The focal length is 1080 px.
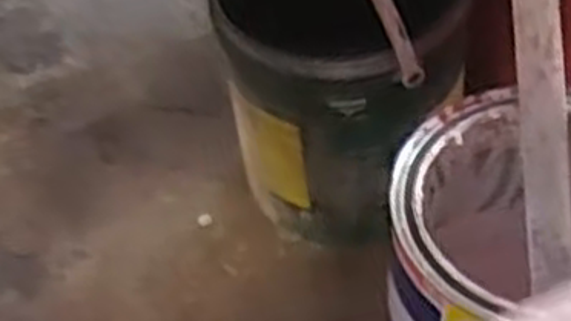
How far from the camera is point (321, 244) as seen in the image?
2.615 ft

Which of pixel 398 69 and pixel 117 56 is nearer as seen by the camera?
pixel 398 69

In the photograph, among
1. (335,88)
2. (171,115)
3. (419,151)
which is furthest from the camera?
(171,115)

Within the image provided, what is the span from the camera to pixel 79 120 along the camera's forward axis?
915mm

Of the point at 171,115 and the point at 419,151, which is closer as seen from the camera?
the point at 419,151

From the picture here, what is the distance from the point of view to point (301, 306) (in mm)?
765

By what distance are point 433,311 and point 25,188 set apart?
0.430 meters

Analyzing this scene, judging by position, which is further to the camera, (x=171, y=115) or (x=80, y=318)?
(x=171, y=115)

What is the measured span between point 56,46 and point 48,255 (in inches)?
9.08

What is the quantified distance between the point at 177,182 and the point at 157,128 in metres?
0.061

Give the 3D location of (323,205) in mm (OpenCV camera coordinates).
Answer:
(27, 32, 779)

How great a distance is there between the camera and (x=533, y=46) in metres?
0.606

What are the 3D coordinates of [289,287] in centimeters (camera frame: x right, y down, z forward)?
(0.3, 9.2, 78.3)

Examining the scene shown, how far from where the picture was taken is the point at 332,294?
2.500 feet

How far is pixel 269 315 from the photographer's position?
2.531 ft

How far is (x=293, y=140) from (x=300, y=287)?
0.120m

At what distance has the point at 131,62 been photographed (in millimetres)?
951

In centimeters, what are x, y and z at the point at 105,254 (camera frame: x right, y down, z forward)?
(-13.9, 7.2, 82.9)

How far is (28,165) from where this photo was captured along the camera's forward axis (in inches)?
35.01

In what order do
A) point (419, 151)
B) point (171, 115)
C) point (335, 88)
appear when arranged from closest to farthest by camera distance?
point (419, 151) < point (335, 88) < point (171, 115)

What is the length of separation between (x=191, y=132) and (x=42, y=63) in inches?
6.67

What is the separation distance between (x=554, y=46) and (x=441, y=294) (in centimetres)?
16.1

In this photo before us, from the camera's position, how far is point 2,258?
32.58 inches
